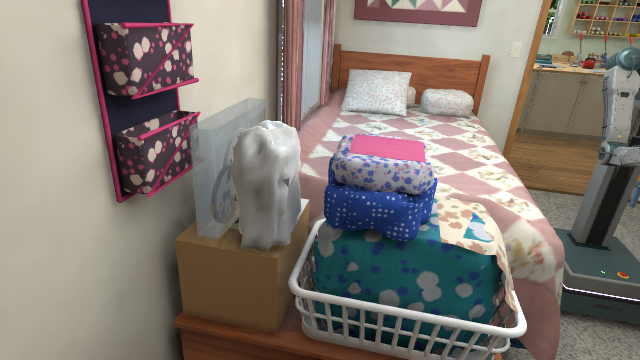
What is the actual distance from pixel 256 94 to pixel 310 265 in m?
0.84

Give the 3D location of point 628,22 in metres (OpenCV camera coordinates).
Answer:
(5.550, -2.833, 6.787)

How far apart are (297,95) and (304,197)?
71.4cm

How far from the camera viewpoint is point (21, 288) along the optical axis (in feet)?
2.24

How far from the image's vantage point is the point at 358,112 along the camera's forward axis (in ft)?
9.29

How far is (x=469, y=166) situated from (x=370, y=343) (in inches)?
47.28

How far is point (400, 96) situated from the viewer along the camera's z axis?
110.51 inches

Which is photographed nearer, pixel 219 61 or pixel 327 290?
pixel 327 290

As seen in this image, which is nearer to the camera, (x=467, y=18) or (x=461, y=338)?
(x=461, y=338)

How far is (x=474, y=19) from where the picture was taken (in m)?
3.01

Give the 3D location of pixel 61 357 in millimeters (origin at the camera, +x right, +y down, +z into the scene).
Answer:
(-546, 375, 796)

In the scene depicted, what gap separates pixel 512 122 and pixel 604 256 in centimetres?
151.6

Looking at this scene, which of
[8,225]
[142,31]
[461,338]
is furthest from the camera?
[461,338]

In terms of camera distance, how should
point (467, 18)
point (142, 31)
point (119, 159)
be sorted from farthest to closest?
point (467, 18), point (119, 159), point (142, 31)

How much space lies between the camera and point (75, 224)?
30.91 inches

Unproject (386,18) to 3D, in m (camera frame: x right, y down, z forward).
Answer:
(0.554, -1.345, 3.143)

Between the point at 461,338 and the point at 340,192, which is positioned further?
the point at 461,338

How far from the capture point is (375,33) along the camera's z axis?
10.595 feet

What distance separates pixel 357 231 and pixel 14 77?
77.5 centimetres

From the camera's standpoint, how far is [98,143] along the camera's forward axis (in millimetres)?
817

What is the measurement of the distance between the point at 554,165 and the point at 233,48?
399.6 cm

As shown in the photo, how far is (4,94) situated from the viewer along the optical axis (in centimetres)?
60.8

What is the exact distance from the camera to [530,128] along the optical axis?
5187mm
